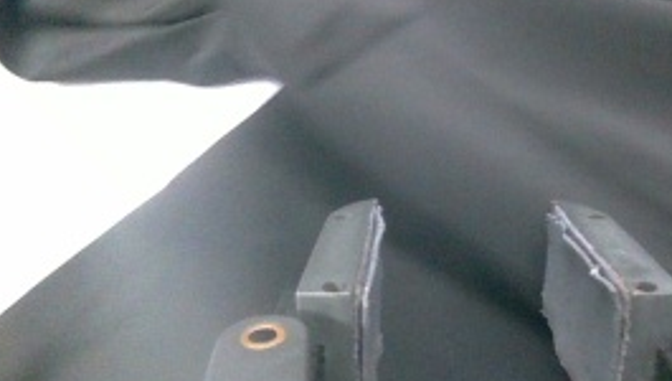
Please tell me whether the spot at pixel (447, 41) or the spot at pixel (566, 163) is farther from the camera.
Answer:
The spot at pixel (447, 41) is deeper.
Please tell me whether the spot at pixel (652, 49) or the spot at pixel (412, 344) is farther from the camera.
Answer:
The spot at pixel (652, 49) is deeper.
Determine whether the spot at pixel (3, 288) is located at a distance greater than 30 cm from the camera.
Answer:
no
From the spot at pixel (3, 288), how far is the spot at pixel (566, 163)? A rough figure will do.
Answer:
Around 16 cm.
Would you say the spot at pixel (447, 135) lies more than 6 cm from where the camera is?
Answer:
yes
From the camera, how far is the spot at pixel (404, 97)? A rough figure will do.
Answer:
Roughly 16 cm.
Can you measure the spot at pixel (447, 41) to the spot at pixel (412, 344)? A rough figure will do.
Answer:
About 10 cm apart.
